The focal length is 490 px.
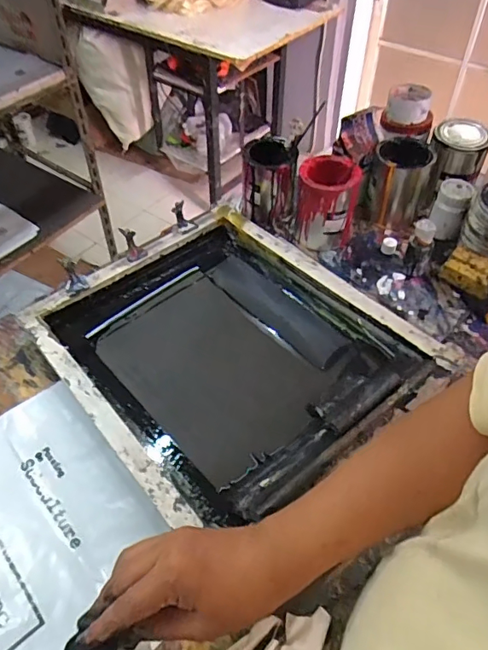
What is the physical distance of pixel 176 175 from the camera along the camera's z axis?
252.6 centimetres

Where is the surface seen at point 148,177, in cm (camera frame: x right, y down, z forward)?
(-46.6, -71.9, 239.0)

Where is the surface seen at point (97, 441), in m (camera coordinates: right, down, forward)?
(-0.218, 0.173, 0.732)

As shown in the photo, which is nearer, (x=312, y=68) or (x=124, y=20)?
(x=124, y=20)

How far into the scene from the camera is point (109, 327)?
85.3 centimetres

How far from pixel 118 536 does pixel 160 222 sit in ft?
6.654

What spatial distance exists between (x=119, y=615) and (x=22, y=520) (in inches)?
15.53

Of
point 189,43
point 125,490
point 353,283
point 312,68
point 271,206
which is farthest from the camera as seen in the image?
point 312,68

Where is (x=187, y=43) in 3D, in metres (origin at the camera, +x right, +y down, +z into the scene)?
(-0.213, -1.060, 1.849)

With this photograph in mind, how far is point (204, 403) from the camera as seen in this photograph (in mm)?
735

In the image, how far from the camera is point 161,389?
757mm

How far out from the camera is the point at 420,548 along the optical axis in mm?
337

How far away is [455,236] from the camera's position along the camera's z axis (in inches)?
38.18

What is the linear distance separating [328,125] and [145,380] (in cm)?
226.3

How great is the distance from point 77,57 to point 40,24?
0.957m

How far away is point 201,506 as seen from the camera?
2.069ft

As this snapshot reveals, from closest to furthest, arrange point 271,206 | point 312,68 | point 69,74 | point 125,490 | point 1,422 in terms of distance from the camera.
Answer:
point 125,490 < point 1,422 < point 271,206 < point 69,74 < point 312,68

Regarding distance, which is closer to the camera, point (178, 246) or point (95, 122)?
point (178, 246)

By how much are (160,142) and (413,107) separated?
1750 millimetres

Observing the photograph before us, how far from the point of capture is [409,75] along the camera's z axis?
7.868 ft

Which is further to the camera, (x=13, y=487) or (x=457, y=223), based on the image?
(x=457, y=223)

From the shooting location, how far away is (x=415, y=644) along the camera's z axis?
0.933 feet

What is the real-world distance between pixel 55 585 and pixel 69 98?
1.341m
